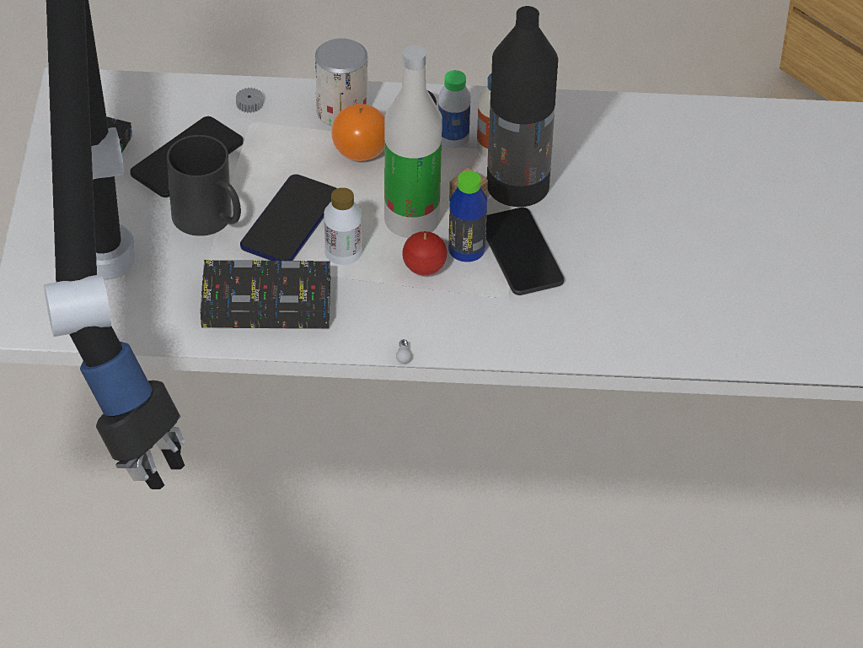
I want the one farther from the camera, the spot at (268, 517) or the box @ (265, 294).
1. the spot at (268, 517) 2. the box @ (265, 294)

1.

I want the one farther from the camera, the spot at (696, 614) or the bottle @ (454, 110).
1. the bottle @ (454, 110) 2. the spot at (696, 614)

2.

How far do you reckon the can @ (340, 77) is from the bottle @ (454, 110)?
1. 9 cm 2. 17 cm 3. 52 cm 4. 29 cm

2.

If I'm looking through this camera, how far away is the can @ (340, 77)?
1. 355 cm 2. 185 cm

1.

please estimate depth for the spot at (517, 80)
1. 335 cm 2. 1112 cm 3. 184 cm 4. 610 cm

1.

